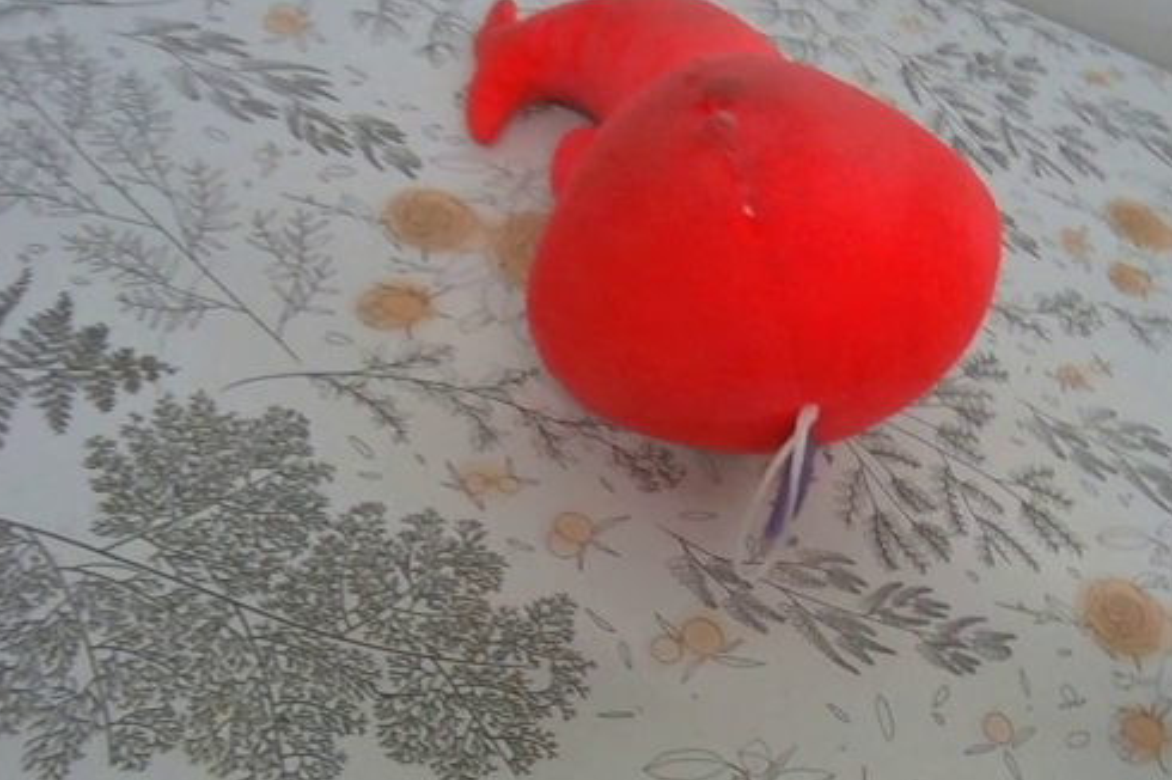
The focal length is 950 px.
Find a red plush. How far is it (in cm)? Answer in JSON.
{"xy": [766, 245], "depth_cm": 21.4}
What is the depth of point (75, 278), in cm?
26.7
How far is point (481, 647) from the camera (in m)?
0.246
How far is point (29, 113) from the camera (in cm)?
29.0
